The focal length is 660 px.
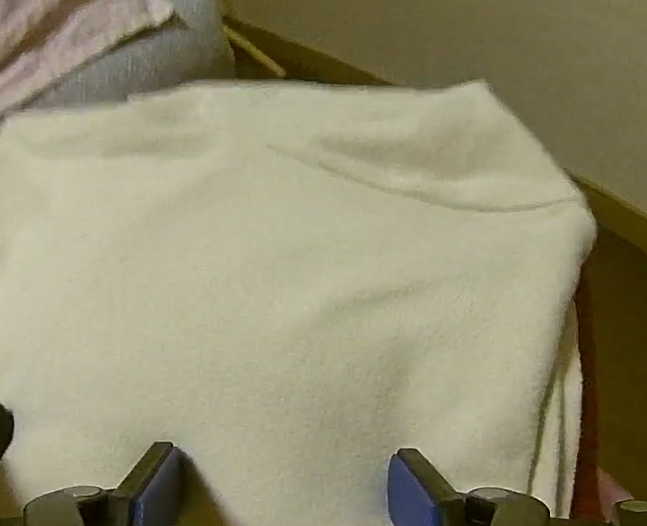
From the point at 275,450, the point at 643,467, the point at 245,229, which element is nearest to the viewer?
the point at 275,450

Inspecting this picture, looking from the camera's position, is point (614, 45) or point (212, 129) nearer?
point (212, 129)

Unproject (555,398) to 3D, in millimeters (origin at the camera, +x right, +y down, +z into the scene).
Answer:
(58, 32, 155)

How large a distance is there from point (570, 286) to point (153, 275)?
117 millimetres

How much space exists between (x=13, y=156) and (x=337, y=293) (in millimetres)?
183

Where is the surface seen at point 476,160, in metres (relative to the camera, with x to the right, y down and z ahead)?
(0.053, -0.035, 0.224)

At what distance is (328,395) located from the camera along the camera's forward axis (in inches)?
5.68

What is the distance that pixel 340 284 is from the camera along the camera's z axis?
0.16 meters

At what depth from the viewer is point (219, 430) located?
14.4 centimetres

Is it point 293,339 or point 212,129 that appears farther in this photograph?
point 212,129

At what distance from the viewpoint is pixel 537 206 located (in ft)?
0.67

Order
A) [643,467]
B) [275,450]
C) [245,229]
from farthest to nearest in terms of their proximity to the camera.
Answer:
1. [643,467]
2. [245,229]
3. [275,450]

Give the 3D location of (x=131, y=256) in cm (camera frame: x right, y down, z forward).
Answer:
(-5.8, -0.2, 19.8)

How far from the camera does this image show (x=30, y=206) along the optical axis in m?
0.24

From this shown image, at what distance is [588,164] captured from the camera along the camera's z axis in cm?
124.8

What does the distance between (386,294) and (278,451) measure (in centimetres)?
4.5

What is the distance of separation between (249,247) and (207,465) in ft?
0.23

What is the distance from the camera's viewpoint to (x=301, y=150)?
0.743 feet

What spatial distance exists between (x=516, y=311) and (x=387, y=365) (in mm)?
40

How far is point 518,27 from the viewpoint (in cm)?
121.8

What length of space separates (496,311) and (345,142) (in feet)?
0.29

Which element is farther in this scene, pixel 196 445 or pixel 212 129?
pixel 212 129

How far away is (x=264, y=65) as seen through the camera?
5.991 feet
